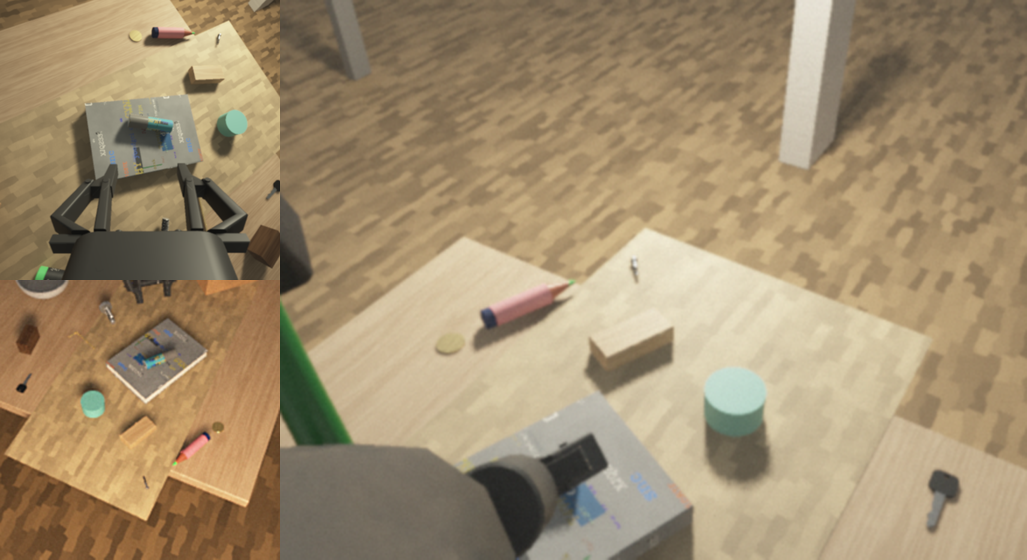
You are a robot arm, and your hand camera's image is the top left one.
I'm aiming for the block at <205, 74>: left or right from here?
right
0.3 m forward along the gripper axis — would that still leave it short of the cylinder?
no
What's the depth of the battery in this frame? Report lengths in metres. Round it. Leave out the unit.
0.27
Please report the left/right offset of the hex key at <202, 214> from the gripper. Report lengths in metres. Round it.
0.10 to the right
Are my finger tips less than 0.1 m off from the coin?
no
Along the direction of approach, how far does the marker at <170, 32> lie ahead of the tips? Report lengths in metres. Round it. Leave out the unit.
0.25
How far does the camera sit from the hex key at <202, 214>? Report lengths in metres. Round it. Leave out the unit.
0.30
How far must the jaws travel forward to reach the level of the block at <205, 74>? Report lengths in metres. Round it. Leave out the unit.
0.22
